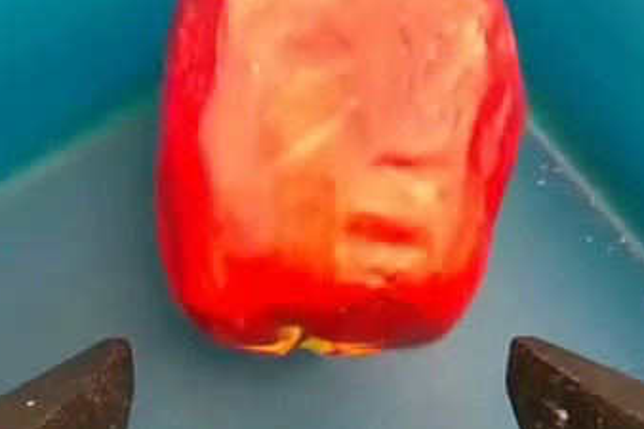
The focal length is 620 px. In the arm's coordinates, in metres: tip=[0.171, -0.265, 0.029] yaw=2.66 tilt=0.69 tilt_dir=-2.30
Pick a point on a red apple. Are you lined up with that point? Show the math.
Red apple: at (336, 124)
Where the gripper would land if lowered straight down: (276, 383)
Gap right in the image ≈ -0.003 m
Gap up in the image ≈ 0.036 m
Image right, in the arm's axes = (cos(yaw), sin(yaw)) = (cos(2.66), sin(2.66)) = (-0.886, 0.463)
Image up, in the arm's axes = (-sin(yaw), cos(yaw)) = (-0.463, -0.886)
Move = gap right · image right + gap up · image up = -0.003 · (-0.886, 0.463) + 0.036 · (-0.463, -0.886) = (-0.014, -0.033) m
Target = tip + move = (0.171, -0.265) + (-0.014, -0.033) = (0.157, -0.298) m
Distance to move = √((-0.014)² + (-0.033)²) = 0.036 m
Lined up (within 0.02 m)? 0.036 ≥ 0.02, so no
